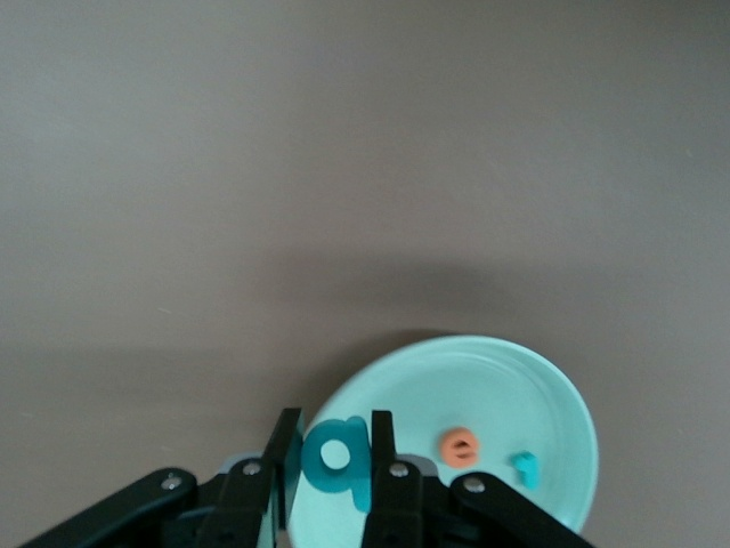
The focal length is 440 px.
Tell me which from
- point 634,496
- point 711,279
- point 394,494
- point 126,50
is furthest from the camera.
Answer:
point 634,496

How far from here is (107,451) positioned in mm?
255

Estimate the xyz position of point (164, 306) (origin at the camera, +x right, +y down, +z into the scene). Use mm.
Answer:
(-114, 17, 247)

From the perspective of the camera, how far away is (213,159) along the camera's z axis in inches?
9.40

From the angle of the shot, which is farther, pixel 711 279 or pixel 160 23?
pixel 711 279

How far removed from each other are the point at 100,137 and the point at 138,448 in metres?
0.18

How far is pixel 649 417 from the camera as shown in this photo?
0.32m

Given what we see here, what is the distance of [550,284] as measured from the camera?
287mm

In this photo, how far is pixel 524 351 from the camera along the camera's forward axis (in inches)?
10.22

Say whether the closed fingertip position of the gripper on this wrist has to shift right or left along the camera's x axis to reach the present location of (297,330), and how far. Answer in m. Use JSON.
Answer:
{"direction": "left", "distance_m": 0.031}

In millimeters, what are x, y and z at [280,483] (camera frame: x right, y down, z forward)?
(-25, 59, 125)

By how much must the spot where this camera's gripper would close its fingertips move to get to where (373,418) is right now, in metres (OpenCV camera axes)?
(0.013, -0.011, -0.014)

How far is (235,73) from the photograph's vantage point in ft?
0.77

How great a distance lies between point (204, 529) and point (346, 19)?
24.3 cm

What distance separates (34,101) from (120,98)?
0.04 meters

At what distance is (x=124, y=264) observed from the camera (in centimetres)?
24.0

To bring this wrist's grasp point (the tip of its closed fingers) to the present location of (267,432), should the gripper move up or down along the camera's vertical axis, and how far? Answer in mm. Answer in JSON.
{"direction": "down", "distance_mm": 36}

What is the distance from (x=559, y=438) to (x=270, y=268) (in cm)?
22.1

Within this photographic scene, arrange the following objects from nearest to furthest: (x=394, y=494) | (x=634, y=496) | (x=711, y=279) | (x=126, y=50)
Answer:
(x=394, y=494), (x=126, y=50), (x=711, y=279), (x=634, y=496)

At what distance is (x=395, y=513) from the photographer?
0.09 m

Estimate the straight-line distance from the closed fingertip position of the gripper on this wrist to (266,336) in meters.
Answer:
0.11

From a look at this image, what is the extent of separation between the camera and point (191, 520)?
0.10 metres

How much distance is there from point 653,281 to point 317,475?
271 millimetres

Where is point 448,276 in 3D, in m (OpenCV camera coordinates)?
(0.050, 0.001, 0.273)

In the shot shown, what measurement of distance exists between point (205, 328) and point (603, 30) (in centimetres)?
29.6

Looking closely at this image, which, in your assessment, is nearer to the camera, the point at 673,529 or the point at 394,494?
the point at 394,494

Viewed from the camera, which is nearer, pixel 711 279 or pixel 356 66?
pixel 356 66
